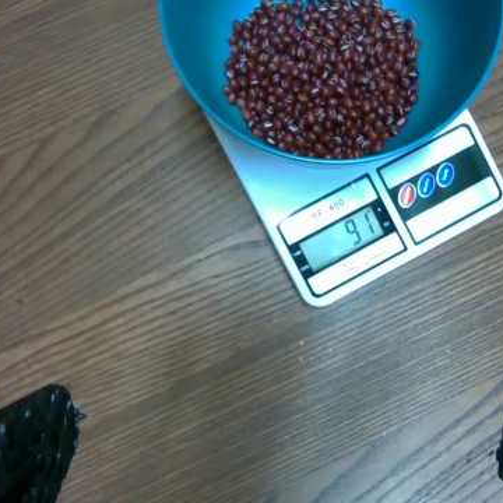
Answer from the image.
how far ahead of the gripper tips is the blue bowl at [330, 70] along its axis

Projected onto the approach axis, the distance from the fingertips to the blue bowl comes to 215 mm.

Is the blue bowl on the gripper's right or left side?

The lateral correction needed for the blue bowl is to the right.

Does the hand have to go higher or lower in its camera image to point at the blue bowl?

In the wrist camera frame, the gripper points at the blue bowl by going up.

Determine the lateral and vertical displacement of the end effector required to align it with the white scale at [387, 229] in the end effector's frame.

The in-plane displacement from the gripper axis to the white scale at [387, 229] amounts to 58 mm to the right and 43 mm down.

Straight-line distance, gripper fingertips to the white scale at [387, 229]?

The distance separating the white scale from the fingertips is 211 mm.

